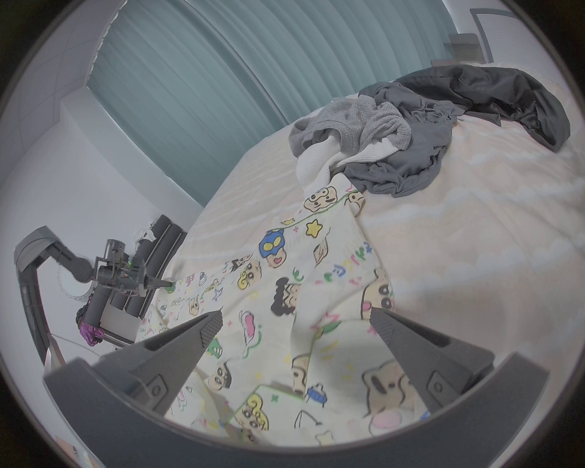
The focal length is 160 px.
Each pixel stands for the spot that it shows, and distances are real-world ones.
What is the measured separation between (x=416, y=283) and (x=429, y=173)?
140mm

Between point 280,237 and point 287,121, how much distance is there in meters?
1.318

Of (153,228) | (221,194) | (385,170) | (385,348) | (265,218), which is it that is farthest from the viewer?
(153,228)

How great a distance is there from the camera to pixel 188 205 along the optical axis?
6.380 ft

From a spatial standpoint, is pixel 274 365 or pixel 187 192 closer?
pixel 274 365

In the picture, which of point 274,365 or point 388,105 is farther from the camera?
point 388,105

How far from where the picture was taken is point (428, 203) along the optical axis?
0.139 meters

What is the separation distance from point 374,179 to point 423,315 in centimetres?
16.5

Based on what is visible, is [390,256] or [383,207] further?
[383,207]

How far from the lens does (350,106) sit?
0.201m

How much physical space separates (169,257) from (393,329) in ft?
7.067

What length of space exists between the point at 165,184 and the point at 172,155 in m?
0.419

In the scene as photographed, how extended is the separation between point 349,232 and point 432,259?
79 mm

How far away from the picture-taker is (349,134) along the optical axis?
18.8 cm

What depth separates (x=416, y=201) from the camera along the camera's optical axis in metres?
0.152

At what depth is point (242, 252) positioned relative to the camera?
28.0cm

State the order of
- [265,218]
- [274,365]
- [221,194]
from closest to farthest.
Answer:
[274,365] → [265,218] → [221,194]

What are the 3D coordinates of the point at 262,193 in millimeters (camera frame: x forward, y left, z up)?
(406, 78, 107)

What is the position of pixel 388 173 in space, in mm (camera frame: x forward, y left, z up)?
(177, -124, 78)

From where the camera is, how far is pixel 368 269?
4.74 inches

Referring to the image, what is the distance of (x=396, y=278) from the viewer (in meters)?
0.124

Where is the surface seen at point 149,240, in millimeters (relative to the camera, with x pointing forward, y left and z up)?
(1423, 1626, -75)

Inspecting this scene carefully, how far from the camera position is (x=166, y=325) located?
270 mm
